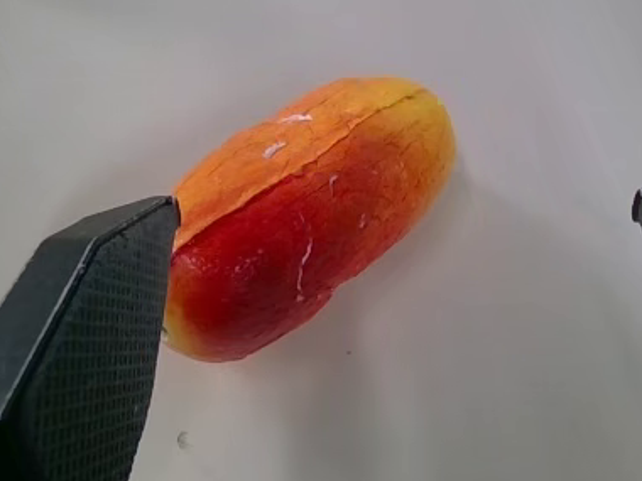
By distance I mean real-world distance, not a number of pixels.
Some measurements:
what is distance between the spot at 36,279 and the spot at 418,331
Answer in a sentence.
The actual distance between the spot at 36,279 and the spot at 418,331 is close to 5.3 inches.

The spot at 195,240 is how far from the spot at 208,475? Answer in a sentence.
The spot at 208,475 and the spot at 195,240 sit about 2.2 inches from each other.

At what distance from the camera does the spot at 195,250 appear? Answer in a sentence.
The distance from the camera to the spot at 195,250 comes out to 5.7 inches.

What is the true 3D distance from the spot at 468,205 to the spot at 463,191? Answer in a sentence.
From the spot at 468,205 to the spot at 463,191 it is 0.2 inches.

